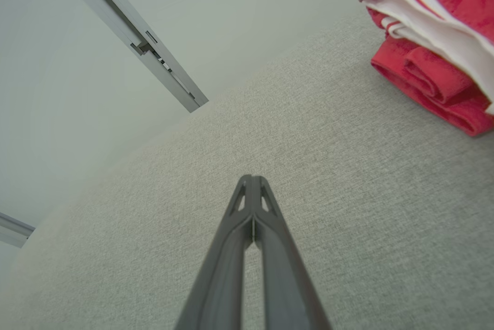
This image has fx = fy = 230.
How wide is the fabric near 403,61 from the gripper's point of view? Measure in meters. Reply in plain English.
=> The estimated width of the fabric near 403,61 is 0.031 m.
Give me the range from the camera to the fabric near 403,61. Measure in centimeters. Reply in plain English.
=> The camera is separated from the fabric near 403,61 by 15.4 cm.
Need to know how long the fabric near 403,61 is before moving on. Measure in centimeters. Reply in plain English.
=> The longest side of the fabric near 403,61 is approximately 9.6 cm.
